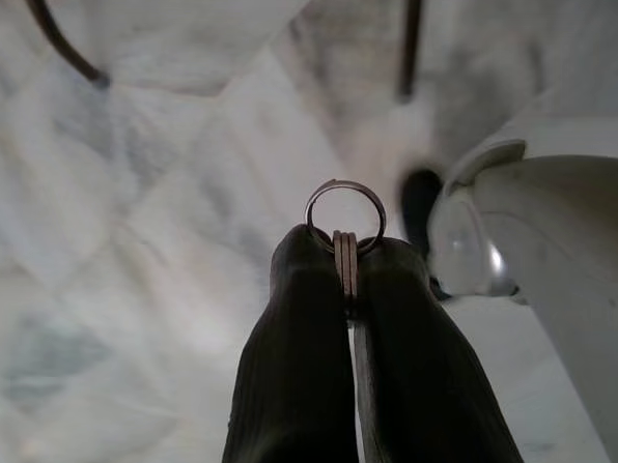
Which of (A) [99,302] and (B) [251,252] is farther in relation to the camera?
(A) [99,302]

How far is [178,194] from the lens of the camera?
70.2cm

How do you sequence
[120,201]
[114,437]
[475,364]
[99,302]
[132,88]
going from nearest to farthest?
[475,364]
[132,88]
[120,201]
[99,302]
[114,437]

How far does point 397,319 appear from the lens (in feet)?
0.22

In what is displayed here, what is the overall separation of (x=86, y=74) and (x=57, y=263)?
37.8cm

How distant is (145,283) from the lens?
2.498 feet

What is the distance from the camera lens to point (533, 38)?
578 millimetres

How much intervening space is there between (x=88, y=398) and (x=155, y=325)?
254mm

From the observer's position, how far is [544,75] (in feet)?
1.93

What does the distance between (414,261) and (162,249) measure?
70.7 cm

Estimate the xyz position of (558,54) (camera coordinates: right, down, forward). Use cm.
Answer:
(34.8, -24.8, 57.9)

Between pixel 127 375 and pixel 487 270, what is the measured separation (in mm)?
792

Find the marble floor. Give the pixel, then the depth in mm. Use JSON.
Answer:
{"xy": [133, 186], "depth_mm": 718}

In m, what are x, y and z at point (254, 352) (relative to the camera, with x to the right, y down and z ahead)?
(-0.008, 0.018, 0.064)

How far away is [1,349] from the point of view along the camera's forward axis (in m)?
0.89

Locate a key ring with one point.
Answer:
(346, 212)

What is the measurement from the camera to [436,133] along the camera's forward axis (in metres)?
0.62

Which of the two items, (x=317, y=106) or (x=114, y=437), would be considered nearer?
(x=317, y=106)

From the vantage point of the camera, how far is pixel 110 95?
0.68m
